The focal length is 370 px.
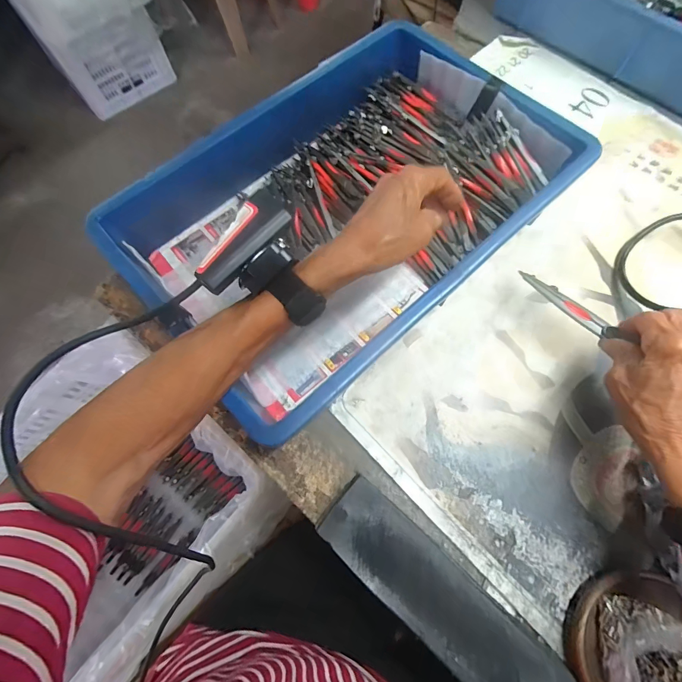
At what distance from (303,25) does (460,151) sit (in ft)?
5.34

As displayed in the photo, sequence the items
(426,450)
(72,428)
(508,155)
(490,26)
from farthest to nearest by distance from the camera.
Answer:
(490,26) → (508,155) → (426,450) → (72,428)

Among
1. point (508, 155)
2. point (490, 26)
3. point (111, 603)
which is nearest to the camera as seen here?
point (508, 155)

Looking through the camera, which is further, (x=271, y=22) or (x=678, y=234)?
(x=271, y=22)

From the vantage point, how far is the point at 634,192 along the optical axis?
16.91 inches

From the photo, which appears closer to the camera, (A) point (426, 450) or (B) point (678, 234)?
(A) point (426, 450)

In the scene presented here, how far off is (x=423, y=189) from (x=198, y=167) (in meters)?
0.27

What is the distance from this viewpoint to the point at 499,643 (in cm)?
27.7

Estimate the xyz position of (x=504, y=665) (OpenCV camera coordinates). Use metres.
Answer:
(0.121, 0.240, 0.272)

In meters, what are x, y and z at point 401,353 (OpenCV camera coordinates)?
(0.061, 0.012, 0.369)

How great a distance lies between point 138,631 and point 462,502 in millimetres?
392

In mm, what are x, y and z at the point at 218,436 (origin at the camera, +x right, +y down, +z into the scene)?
(-154, 121, 465)

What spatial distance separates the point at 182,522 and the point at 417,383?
0.51m

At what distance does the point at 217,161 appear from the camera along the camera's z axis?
1.372 ft

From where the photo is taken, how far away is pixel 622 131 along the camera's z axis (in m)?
0.46

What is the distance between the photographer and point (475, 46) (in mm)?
519

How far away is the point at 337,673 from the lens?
320 mm

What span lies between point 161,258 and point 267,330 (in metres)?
0.24

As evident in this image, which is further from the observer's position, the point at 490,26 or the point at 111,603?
the point at 111,603

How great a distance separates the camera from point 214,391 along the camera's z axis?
232 millimetres

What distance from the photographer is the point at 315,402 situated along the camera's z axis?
283 mm

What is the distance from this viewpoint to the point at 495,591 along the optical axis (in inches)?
11.71

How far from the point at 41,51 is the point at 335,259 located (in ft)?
4.82
